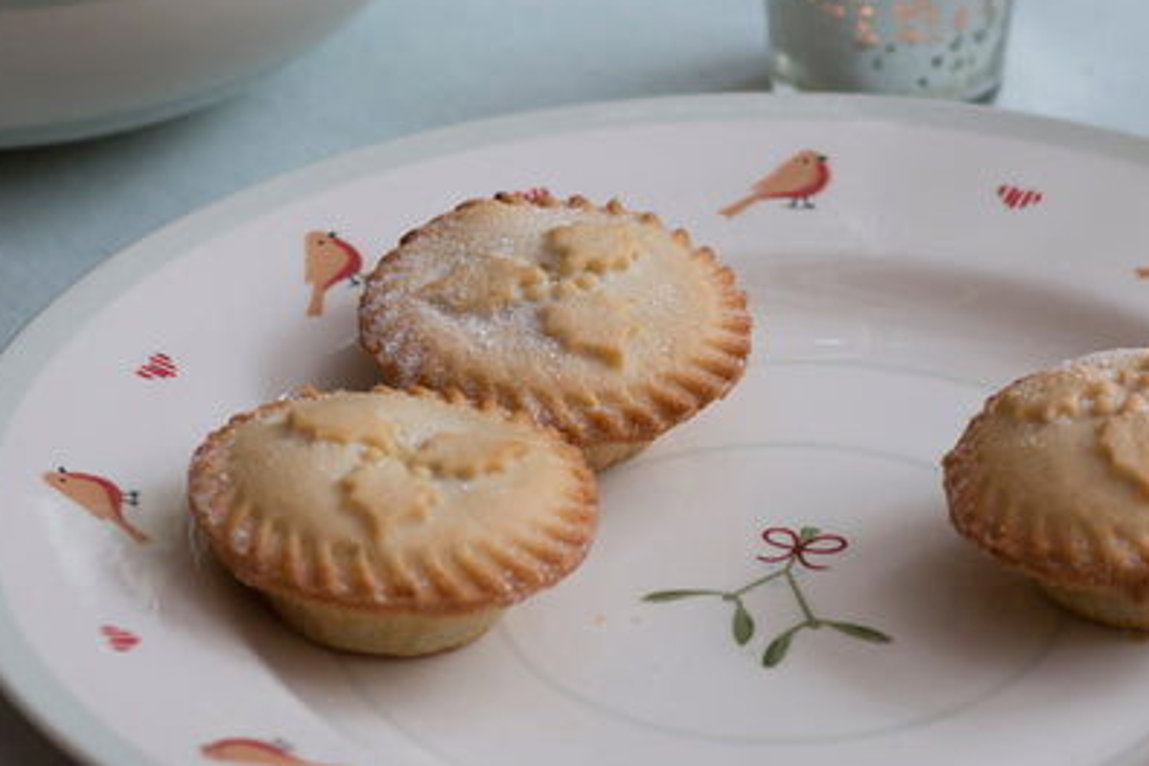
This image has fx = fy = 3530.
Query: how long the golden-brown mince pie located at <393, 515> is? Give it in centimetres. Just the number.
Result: 7.7
